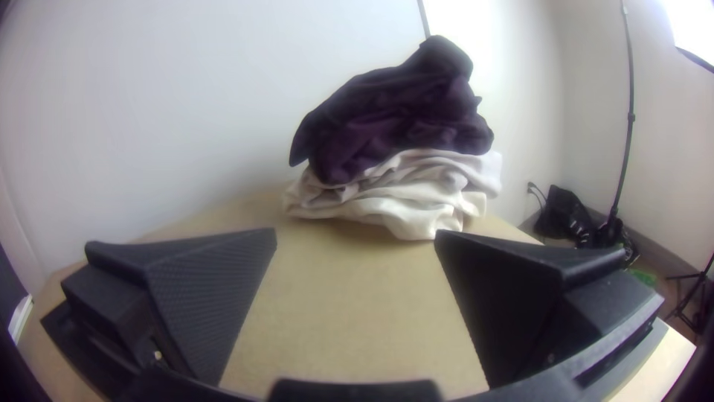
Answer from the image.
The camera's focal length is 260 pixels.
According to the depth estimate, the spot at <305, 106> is 63.9 cm from the camera.
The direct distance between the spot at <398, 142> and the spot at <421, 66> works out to 9.5 cm.
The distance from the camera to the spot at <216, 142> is 58.2 cm.
